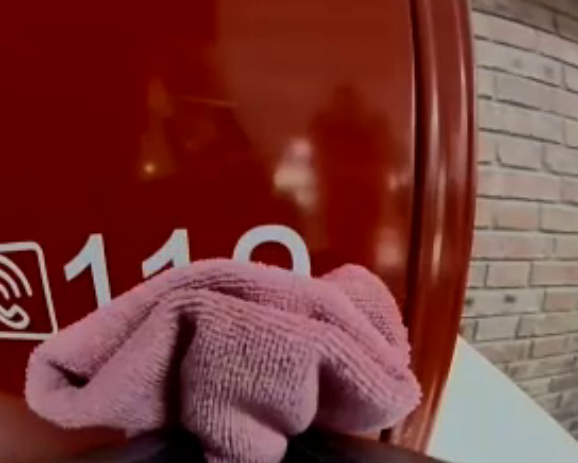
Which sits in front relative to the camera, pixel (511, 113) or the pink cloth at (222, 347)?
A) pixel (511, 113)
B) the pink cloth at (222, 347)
B) the pink cloth at (222, 347)
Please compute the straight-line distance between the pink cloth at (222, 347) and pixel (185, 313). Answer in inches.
0.5 in
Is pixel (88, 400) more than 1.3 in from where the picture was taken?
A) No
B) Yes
B) Yes
